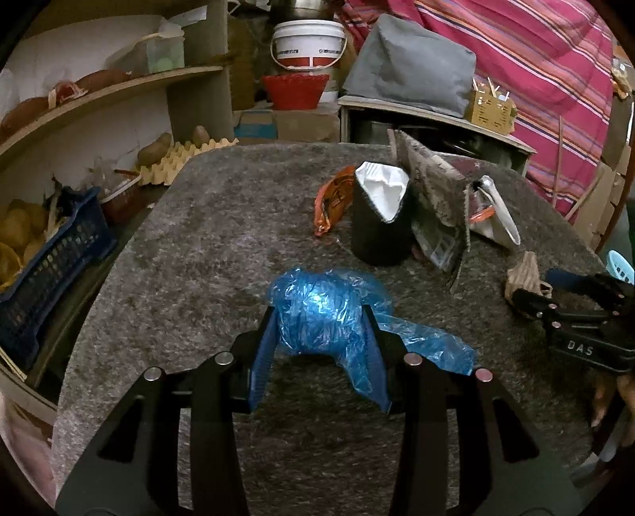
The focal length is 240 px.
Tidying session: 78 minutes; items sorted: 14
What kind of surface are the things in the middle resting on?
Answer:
They are resting on a mottled dark grey tabletop with a curved edge.
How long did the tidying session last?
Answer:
78 minutes
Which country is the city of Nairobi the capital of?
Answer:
Nairobi is the capital of Kenya.
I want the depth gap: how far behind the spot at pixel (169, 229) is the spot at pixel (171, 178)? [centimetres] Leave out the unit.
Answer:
28.8
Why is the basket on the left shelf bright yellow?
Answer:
The basket on the left is actually blue, not yellow.
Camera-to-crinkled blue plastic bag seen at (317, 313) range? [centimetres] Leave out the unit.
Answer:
10.6
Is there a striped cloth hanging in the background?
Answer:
Yes, a striped cloth hangs at the back on the right.
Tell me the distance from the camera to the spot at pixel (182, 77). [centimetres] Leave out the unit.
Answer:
47.5
